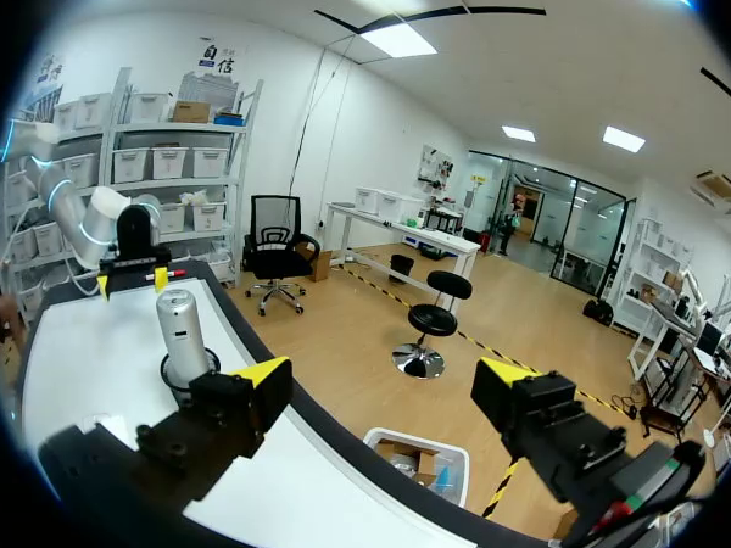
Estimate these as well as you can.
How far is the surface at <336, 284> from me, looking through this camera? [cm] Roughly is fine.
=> Close to 267 cm.
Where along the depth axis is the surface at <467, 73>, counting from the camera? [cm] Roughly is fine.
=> 229 cm, roughly.
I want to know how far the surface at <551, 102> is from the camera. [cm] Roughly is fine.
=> Roughly 212 cm.
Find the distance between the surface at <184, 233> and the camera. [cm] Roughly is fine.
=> 162 cm from the camera.
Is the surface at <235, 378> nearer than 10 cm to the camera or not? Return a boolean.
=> true
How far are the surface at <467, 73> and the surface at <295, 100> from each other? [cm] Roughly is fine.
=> They're about 212 cm apart.
